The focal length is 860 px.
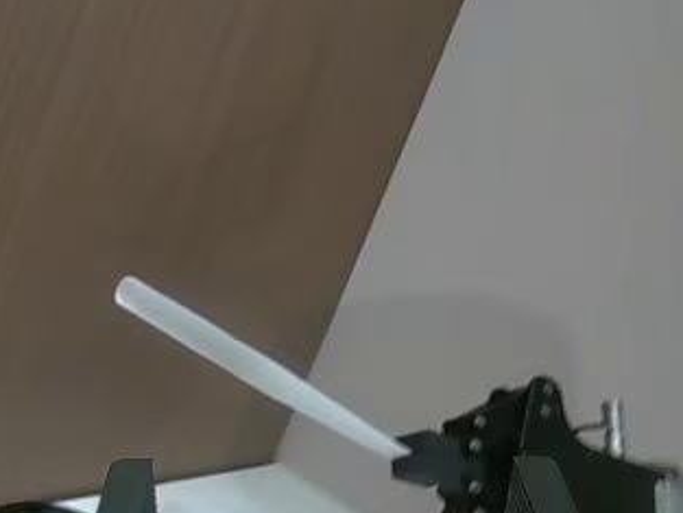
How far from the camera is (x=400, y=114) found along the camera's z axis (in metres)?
0.848

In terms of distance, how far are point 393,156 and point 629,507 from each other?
56.7 centimetres

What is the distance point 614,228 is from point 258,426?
394 mm

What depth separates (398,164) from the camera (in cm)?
87.5

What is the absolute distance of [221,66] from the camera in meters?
0.604

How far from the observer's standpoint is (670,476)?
0.369 m

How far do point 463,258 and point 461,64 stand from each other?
7.37 inches

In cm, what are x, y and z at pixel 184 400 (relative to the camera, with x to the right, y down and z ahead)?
(-13.6, 12.5, 73.3)

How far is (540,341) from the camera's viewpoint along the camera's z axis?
803 millimetres

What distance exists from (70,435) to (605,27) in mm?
571

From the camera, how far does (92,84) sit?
0.513m

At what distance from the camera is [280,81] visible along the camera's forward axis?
666 millimetres

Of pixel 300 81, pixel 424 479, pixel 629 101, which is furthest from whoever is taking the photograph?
pixel 629 101

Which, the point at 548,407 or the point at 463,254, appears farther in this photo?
the point at 463,254

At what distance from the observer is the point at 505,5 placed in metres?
0.829

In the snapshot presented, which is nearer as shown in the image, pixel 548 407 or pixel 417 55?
pixel 548 407

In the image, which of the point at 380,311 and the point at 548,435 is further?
the point at 380,311

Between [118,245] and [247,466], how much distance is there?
37.9 cm

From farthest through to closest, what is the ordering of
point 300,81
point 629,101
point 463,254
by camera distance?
point 463,254, point 629,101, point 300,81

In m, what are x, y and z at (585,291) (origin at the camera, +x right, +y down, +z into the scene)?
(0.220, 0.032, 0.786)

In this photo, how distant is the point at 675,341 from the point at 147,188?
0.466 meters

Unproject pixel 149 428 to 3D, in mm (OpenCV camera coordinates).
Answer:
(-161, 144, 705)

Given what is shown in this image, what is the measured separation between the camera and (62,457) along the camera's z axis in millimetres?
626
